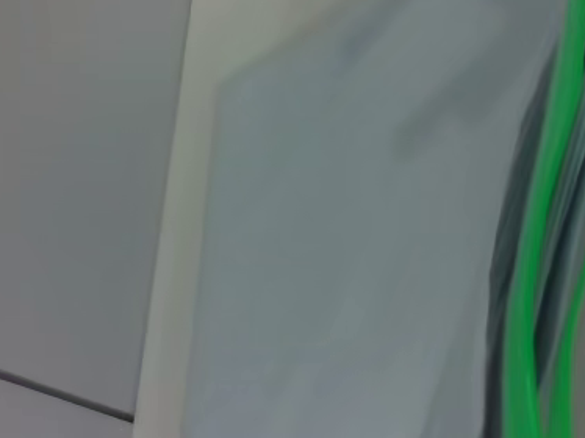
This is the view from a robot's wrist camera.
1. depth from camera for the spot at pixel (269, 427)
Roughly 36.0 cm.
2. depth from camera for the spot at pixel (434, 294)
Roughly 32.3 cm.
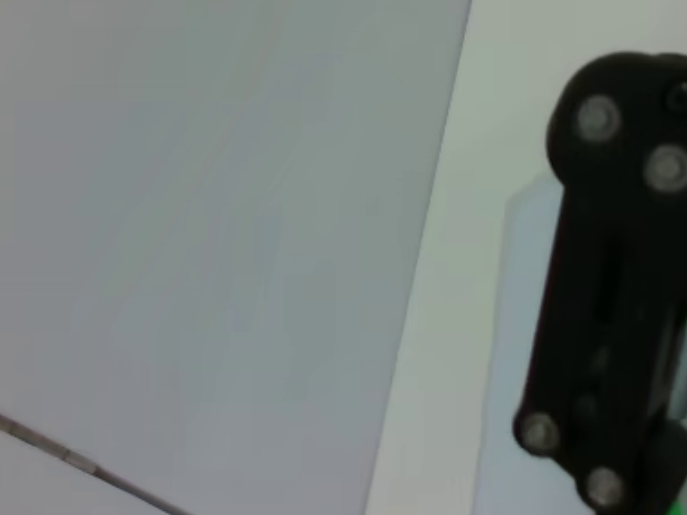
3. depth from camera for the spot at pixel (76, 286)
Roughly 41.0 cm.
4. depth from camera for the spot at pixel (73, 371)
Roughly 40.1 cm.
